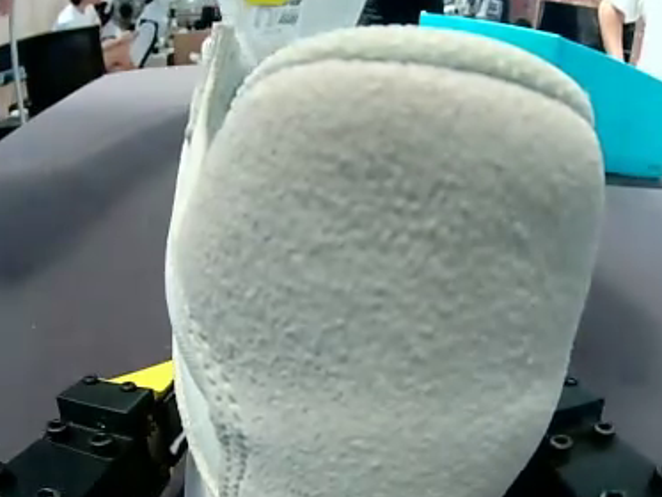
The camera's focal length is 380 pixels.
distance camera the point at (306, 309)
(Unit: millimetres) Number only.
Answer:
49
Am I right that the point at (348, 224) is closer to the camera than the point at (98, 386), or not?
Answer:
Yes
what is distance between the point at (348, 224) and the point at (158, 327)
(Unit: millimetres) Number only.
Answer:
136
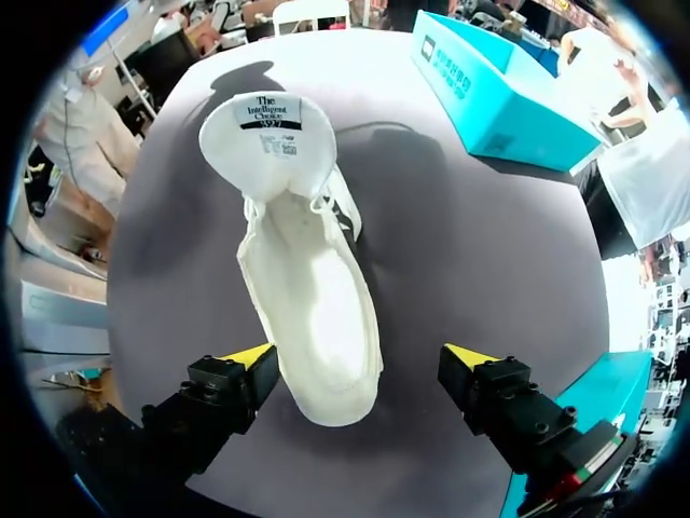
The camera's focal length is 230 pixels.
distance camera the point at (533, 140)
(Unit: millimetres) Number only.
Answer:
240
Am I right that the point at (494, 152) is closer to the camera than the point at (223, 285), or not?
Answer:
No
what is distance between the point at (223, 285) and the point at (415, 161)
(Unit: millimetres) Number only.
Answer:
290
